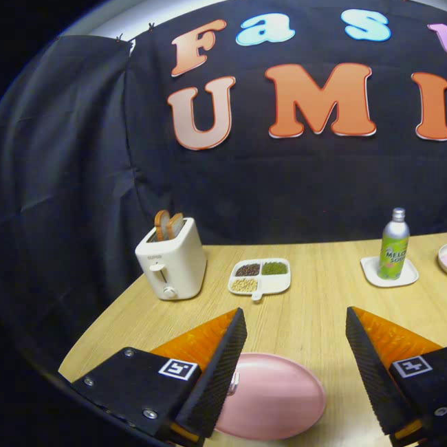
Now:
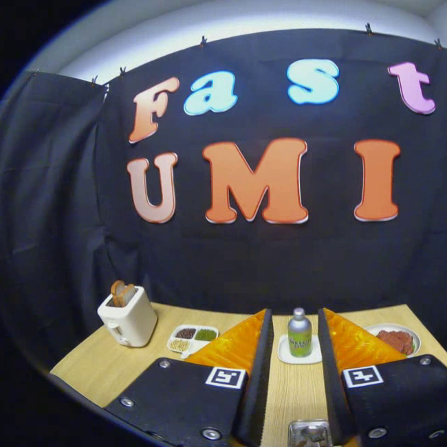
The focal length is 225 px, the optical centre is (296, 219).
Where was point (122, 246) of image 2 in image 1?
[154, 188]
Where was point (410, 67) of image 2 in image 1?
[444, 27]
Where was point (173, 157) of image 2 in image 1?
[230, 79]
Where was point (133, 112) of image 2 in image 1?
[173, 52]
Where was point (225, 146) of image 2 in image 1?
[289, 67]
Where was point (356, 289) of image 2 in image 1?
[418, 214]
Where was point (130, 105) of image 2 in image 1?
[167, 47]
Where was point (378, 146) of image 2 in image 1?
[431, 78]
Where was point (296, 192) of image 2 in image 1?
[364, 107]
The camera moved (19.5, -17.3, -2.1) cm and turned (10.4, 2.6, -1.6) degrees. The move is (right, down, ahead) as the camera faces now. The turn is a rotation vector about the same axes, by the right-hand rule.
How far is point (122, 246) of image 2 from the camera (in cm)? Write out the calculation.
Same point in image 1: (154, 188)
Lens distortion: too large to triangulate
Estimated depth ≈ 81.3 cm
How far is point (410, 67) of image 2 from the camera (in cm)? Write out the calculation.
Same point in image 1: (444, 27)
Lens distortion: too large to triangulate
Estimated depth ≈ 58.7 cm
